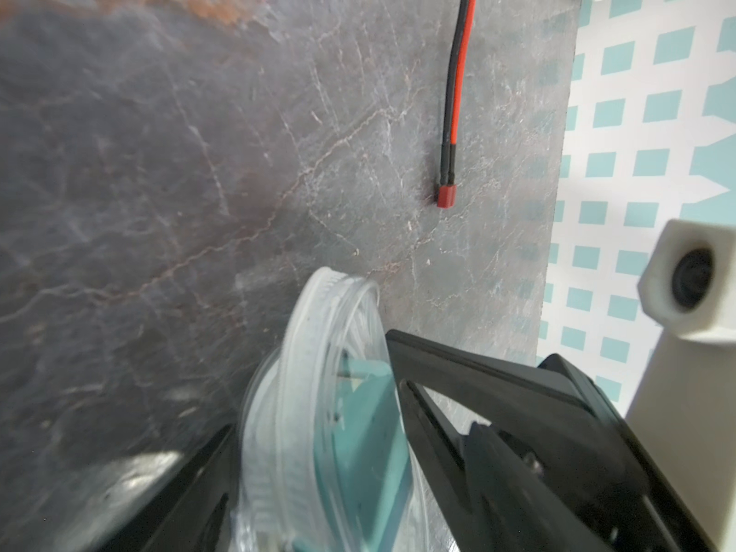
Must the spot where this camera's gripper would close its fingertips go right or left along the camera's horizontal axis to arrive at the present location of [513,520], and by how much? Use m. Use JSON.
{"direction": "right", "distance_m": 0.038}

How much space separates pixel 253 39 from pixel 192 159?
0.036 metres

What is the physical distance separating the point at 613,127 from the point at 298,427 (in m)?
0.524

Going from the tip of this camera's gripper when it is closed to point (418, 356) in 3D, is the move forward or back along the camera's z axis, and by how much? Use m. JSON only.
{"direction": "forward", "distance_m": 0.027}

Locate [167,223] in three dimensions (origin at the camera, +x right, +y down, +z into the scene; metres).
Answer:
(-0.049, -0.012, 0.072)

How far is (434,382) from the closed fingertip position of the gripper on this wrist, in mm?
41

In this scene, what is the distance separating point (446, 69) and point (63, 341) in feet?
0.597

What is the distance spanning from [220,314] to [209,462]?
1.38 inches

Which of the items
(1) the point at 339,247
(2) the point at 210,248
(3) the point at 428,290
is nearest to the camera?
(2) the point at 210,248

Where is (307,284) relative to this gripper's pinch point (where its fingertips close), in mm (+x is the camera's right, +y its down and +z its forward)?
(-15, -45, 8)

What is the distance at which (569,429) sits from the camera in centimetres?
10.8

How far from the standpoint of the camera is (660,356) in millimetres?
116

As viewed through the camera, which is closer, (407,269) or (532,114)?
(407,269)

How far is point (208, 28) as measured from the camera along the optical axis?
7.2 cm

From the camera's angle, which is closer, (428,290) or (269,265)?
(269,265)

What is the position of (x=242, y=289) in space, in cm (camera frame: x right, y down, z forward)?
(-3.8, 0.4, 9.0)

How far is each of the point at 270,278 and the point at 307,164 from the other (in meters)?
0.038

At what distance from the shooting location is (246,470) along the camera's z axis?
88 mm

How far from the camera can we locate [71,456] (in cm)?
6.5

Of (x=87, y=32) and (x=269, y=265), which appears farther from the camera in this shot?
(x=269, y=265)

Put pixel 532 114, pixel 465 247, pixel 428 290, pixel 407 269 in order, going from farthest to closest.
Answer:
1. pixel 532 114
2. pixel 465 247
3. pixel 428 290
4. pixel 407 269

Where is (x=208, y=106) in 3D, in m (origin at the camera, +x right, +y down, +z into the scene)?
(-0.041, -0.040, 0.075)

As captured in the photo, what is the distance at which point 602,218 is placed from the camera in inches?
17.50

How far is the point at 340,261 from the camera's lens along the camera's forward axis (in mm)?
122

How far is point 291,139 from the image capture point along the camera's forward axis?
0.095 meters

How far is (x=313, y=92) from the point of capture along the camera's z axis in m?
0.099

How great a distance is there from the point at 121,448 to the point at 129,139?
6.8cm
